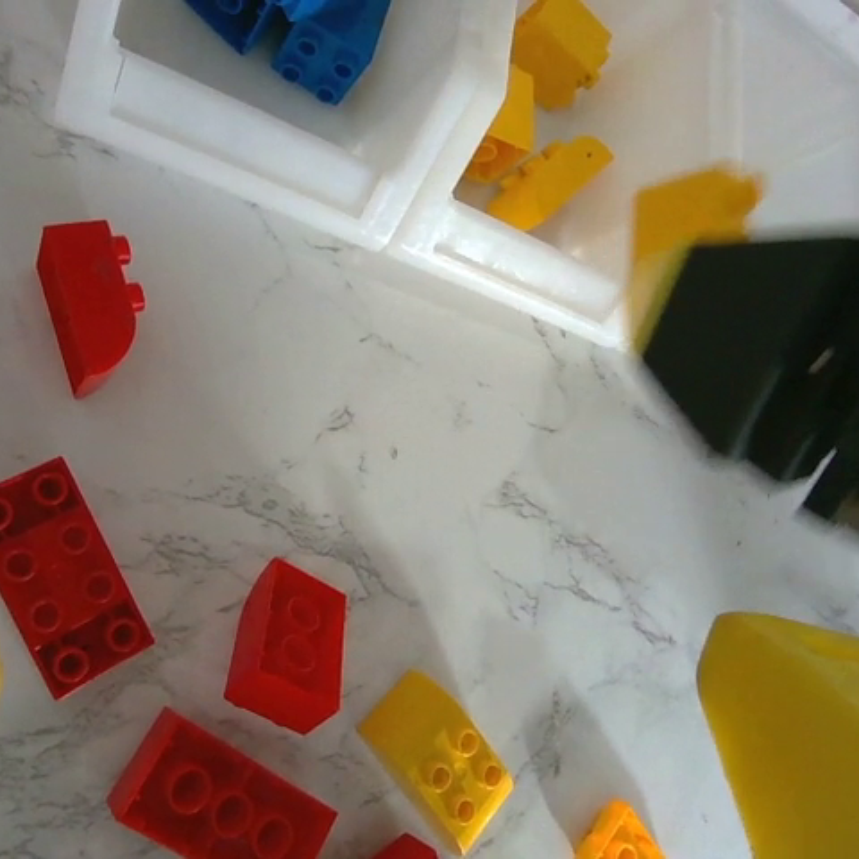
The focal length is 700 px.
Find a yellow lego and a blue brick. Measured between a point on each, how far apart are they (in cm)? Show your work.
Yellow lego: at (421, 734), depth ≈ 24.9 cm
Blue brick: at (326, 54), depth ≈ 27.0 cm
Gap in the image plane ≈ 25.7 cm
Depth gap = 27.0 - 24.9 = 2.1 cm
Total distance = √(gap in the image plane² + depth gap²) = √(25.7² + 2.1²) = 25.8 cm
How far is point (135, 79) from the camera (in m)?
0.214
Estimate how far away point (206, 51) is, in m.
0.274
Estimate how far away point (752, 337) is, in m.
0.161
